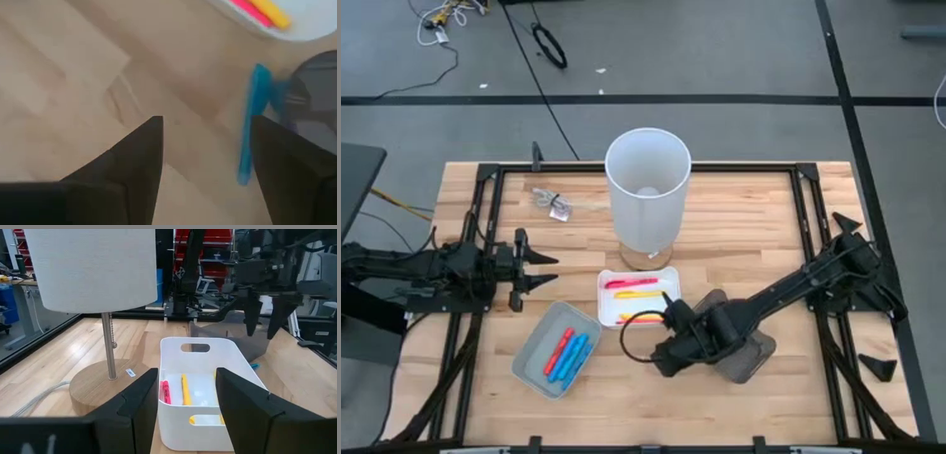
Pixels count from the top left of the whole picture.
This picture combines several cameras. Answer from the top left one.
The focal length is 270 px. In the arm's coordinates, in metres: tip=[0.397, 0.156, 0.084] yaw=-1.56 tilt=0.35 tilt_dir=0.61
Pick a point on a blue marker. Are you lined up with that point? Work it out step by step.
Blue marker: at (257, 92)
Spot straight below the gripper: (222, 96)
Gap right in the image ≈ 0.025 m
Gap up in the image ≈ 0.004 m
Image right, in the arm's axes = (cos(yaw), sin(yaw)) = (cos(-1.56), sin(-1.56)) = (0.011, -1.000)
Image up, in the arm's axes = (-sin(yaw), cos(yaw)) = (1.000, 0.011)
Move = gap right * image right + gap up * image up = 0.025 * (0.011, -1.000) + 0.004 * (1.000, 0.011) = (0.004, -0.025) m
New position = tip + move = (0.397, 0.156) + (0.004, -0.025) = (0.401, 0.131) m
Length of the move = sqrt(0.004^2 + (-0.025)^2) = 0.025 m
Lined up (within 0.02 m)? 0.025 >= 0.02, so no
